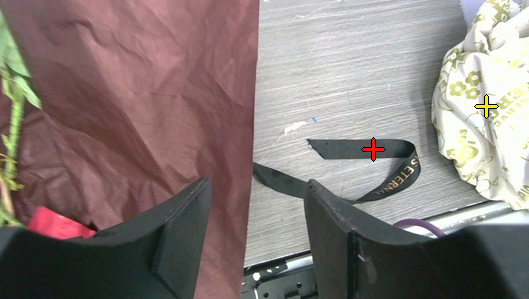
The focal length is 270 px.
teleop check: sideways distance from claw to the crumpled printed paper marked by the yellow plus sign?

239 millimeters right

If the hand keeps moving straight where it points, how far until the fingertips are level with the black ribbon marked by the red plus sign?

roughly 143 millimeters

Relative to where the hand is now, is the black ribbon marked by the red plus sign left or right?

right

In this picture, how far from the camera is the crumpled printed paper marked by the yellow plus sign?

roughly 279 millimeters

